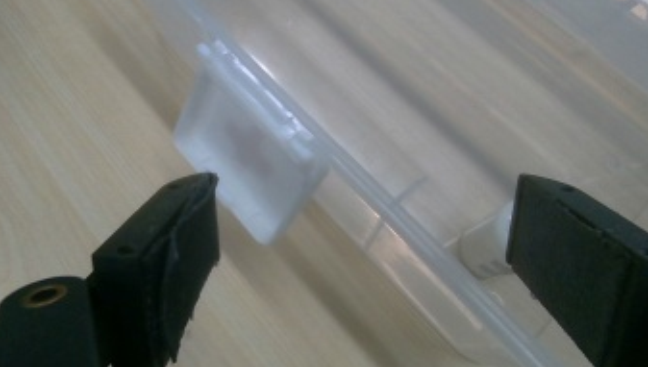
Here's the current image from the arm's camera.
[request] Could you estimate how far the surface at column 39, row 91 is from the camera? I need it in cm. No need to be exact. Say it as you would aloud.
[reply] Twenty-six centimetres.
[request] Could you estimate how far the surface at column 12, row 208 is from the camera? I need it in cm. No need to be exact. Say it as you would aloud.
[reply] Twenty-three centimetres.
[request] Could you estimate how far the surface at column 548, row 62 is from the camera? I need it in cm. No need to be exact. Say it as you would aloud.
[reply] Twenty-seven centimetres.
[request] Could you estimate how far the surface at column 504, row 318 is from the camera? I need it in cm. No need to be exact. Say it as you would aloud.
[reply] Twenty-two centimetres.
